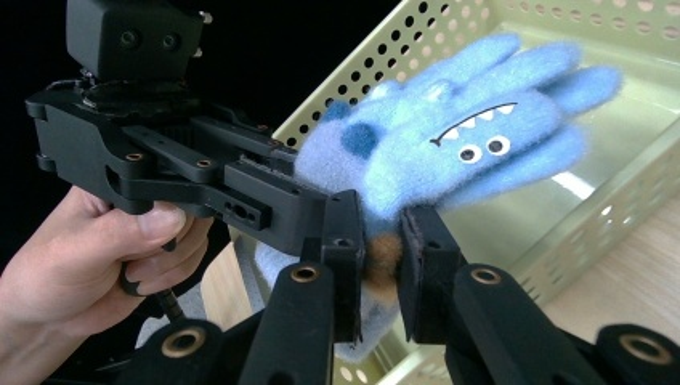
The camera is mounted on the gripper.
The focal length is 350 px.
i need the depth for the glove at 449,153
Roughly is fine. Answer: 9 centimetres
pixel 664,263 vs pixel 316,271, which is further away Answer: pixel 664,263
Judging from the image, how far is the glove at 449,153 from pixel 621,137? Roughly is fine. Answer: 18 centimetres
